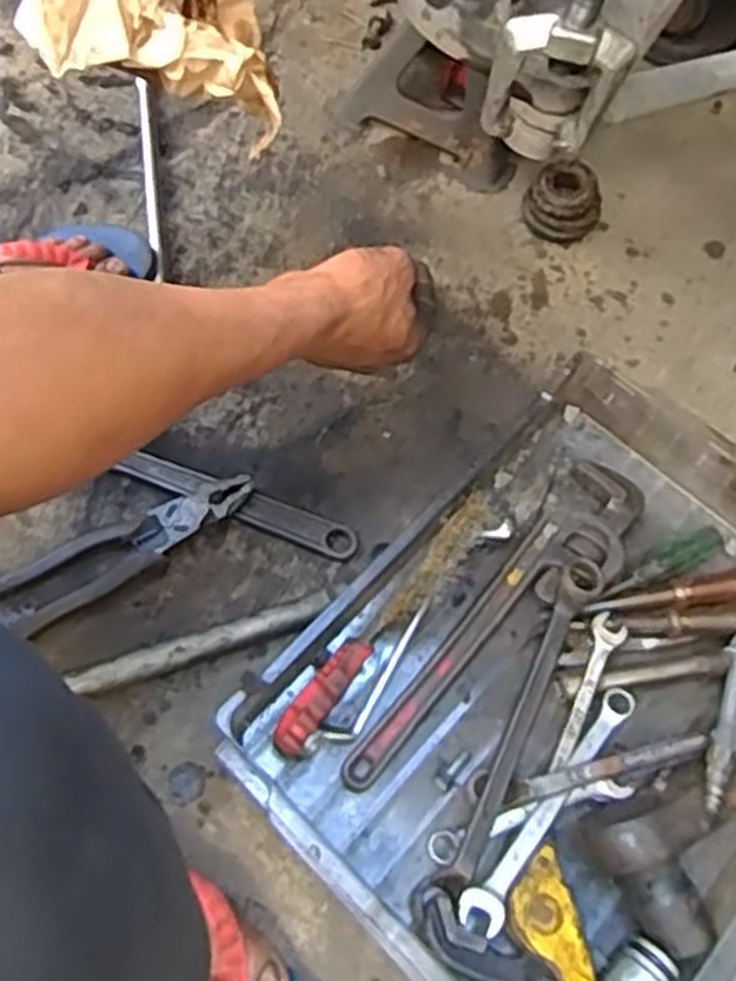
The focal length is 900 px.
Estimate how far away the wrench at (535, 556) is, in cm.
68.4
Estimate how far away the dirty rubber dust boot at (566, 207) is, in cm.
86.1
